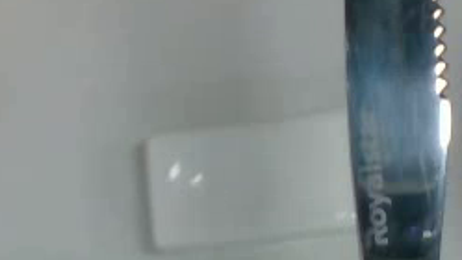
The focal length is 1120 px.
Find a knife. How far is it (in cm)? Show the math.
Pixel: (399, 110)
Edge pixels: (349, 131), (449, 126)
Apparent size = √((449 − 349)² + (131 − 126)²) = 100 px
Actual size ≈ 1.6 cm
Depth = focal length × actual size / apparent size = 1120 × 1.6 / 100 = 17.9 cm
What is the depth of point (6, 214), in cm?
31.6
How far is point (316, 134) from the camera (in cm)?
28.8
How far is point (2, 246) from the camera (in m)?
0.316
